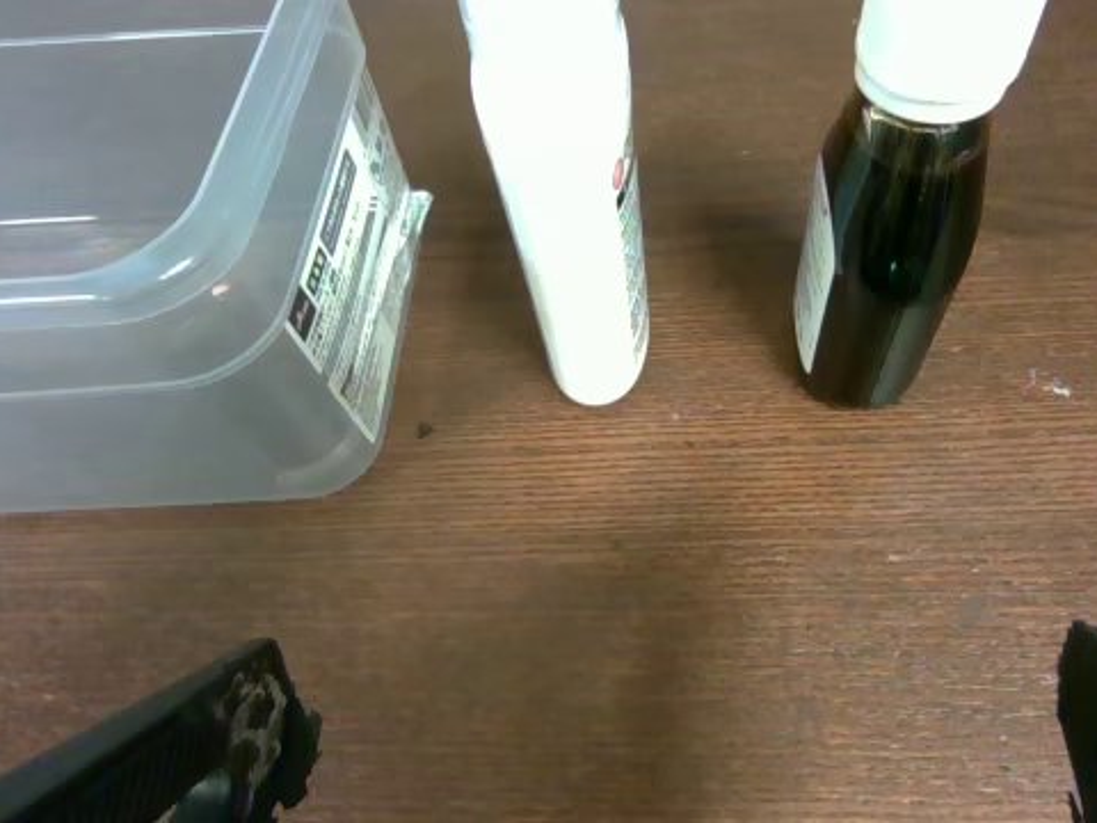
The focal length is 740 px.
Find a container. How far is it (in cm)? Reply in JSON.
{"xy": [231, 232], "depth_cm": 12.6}
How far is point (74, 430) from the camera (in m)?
0.164
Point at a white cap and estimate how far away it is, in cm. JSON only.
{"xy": [938, 46], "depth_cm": 12.6}
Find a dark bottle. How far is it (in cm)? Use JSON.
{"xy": [903, 158], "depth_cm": 14.5}
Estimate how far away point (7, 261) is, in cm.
25.7
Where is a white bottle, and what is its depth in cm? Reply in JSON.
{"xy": [551, 67], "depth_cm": 12.9}
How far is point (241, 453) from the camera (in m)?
0.177
